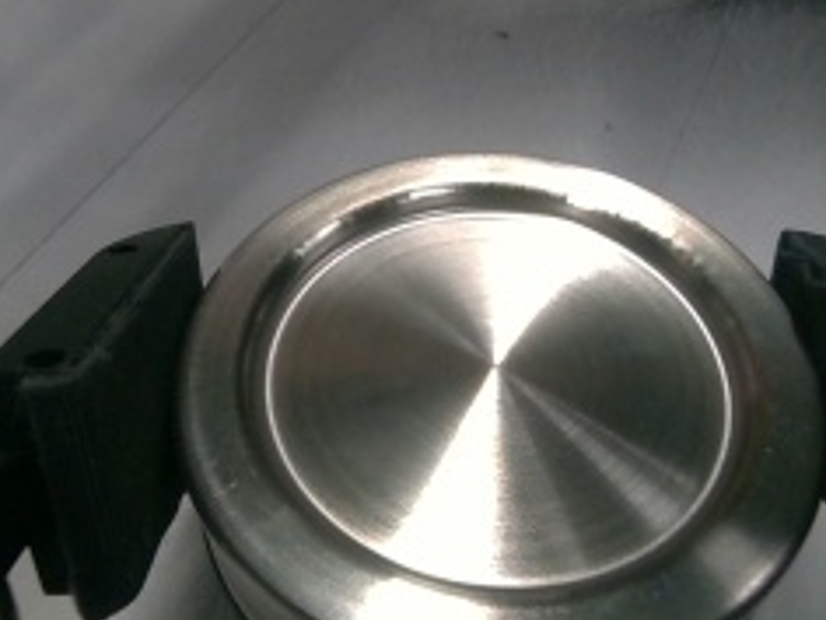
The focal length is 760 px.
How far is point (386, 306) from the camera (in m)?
0.09
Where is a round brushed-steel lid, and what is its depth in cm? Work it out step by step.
Position in the image: (502, 408)
Endpoints: (187, 446), (817, 446)
Size in pixels = 817 − 187 = 630 px
Actual size ≈ 6.4 cm
Distance = focal length × actual size ÷ size in pixels = 760 × 6.4 ÷ 630 = 7.7 cm
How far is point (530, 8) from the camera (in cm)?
17.6
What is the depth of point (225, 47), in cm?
16.1
